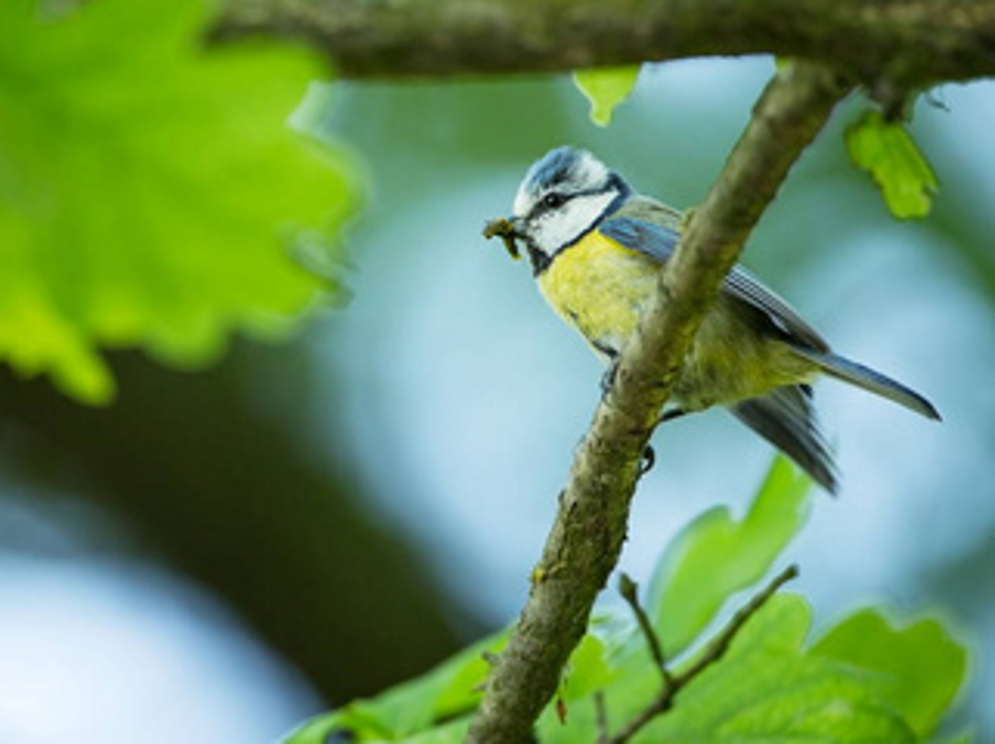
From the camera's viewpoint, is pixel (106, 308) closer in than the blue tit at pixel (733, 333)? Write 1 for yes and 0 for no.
1
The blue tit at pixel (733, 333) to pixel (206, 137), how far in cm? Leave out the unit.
34.2
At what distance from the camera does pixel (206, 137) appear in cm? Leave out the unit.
37.3
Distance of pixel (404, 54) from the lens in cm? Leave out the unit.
38.8
